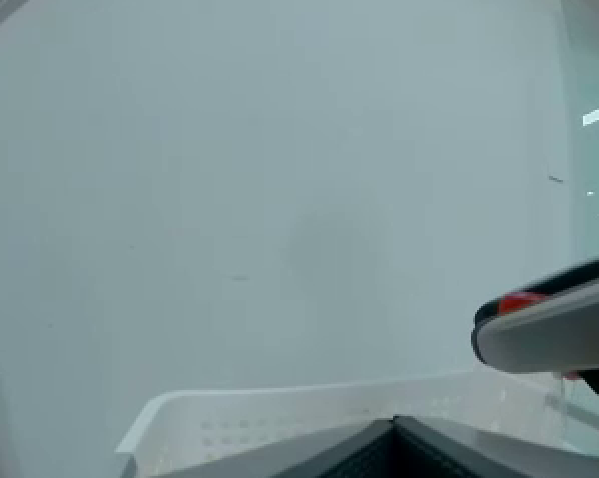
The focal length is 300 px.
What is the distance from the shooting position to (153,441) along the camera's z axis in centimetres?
20.0

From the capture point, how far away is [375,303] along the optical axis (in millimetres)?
774

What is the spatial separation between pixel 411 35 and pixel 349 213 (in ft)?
2.034

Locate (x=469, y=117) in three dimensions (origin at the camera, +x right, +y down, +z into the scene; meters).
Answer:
(0.512, -0.404, 0.821)

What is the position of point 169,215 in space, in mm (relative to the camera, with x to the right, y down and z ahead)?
(-320, -60, 760)

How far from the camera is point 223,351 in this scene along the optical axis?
747 mm

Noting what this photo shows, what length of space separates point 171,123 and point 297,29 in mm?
429

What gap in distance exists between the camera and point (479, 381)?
27.7 centimetres

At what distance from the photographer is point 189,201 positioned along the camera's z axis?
76.4cm

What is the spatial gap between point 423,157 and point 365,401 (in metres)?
0.728

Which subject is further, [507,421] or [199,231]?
[199,231]

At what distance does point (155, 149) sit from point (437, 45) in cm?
88.1

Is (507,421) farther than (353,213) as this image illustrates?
No

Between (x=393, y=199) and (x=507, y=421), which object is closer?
(x=507, y=421)

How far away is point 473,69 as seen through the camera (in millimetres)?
832

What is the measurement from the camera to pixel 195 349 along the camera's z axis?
2.441 ft

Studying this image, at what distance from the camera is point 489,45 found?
84.1 centimetres

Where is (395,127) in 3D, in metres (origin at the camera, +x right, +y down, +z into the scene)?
(0.257, -0.324, 0.803)

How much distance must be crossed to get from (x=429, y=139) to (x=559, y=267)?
68.1cm

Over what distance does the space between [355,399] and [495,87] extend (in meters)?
1.072

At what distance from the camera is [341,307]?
76.9cm
